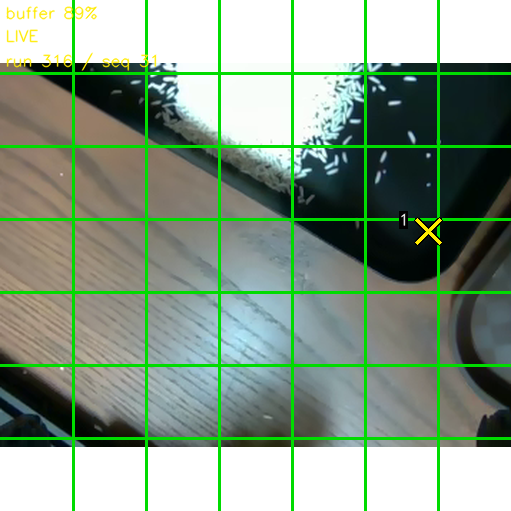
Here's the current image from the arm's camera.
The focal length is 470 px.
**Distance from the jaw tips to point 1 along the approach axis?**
approx. 6.6 inches

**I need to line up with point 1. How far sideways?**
3.6 inches to the right

